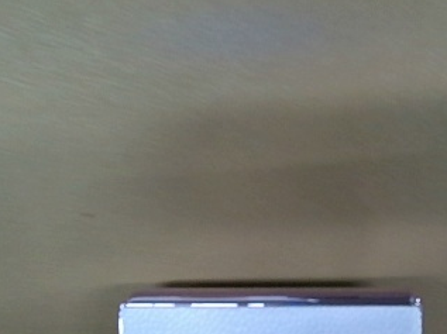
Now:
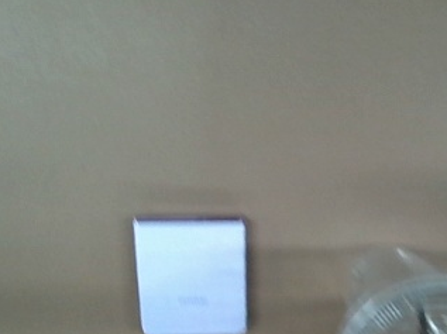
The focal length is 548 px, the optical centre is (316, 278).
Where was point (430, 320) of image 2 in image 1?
out of view
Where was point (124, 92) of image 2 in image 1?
out of view
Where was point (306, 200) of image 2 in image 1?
out of view
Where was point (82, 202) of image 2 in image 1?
[88, 296]
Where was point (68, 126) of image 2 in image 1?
[31, 107]
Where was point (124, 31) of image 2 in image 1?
out of view
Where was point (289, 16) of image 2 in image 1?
out of view
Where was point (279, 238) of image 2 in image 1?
out of view
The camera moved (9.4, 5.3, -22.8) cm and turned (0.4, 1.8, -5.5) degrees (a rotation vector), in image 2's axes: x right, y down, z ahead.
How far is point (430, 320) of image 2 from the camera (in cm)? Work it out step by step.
In image 1: out of view, so can't triangulate
Estimated depth ~ 27.3 cm
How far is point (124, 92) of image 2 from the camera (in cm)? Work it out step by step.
In image 1: out of view, so can't triangulate
Estimated depth ~ 35.9 cm
